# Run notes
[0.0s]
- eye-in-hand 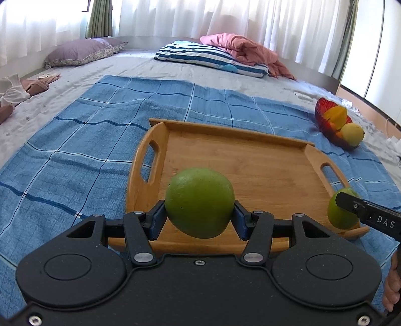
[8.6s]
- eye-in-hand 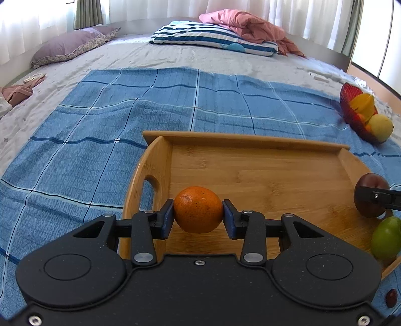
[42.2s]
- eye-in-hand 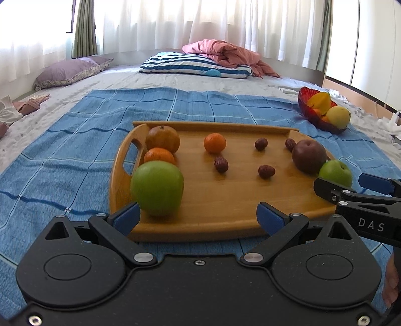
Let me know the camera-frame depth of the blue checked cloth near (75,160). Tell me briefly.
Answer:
About 0.273 m.
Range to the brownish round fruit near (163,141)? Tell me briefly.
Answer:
Approximately 0.270 m.
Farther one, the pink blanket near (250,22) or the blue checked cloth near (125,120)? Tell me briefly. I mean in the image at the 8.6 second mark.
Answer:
Probably the pink blanket.
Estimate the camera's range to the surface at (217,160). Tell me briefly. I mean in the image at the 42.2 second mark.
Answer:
Roughly 0.275 m from the viewpoint.
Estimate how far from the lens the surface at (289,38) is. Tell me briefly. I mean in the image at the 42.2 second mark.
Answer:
Somewhere near 1.365 m.
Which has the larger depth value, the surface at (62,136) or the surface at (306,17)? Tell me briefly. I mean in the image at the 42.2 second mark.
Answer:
The surface at (306,17) is further.
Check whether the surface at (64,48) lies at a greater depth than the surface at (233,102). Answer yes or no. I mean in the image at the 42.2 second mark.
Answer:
yes
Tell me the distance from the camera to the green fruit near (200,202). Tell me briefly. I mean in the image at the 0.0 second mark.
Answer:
0.125 m, roughly.
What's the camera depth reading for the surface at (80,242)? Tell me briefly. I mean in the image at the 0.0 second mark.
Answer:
Around 0.061 m.
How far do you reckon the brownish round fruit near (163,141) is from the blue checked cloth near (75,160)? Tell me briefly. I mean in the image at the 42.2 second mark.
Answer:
About 0.165 m, straight-line.
